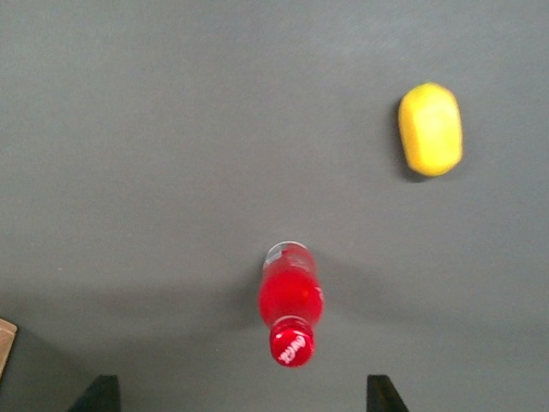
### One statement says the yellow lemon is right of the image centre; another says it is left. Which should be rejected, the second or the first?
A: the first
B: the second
B

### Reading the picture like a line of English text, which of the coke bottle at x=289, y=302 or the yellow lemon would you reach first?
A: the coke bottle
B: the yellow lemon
A

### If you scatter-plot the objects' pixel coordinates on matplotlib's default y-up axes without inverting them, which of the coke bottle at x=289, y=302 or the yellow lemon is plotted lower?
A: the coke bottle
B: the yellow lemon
B

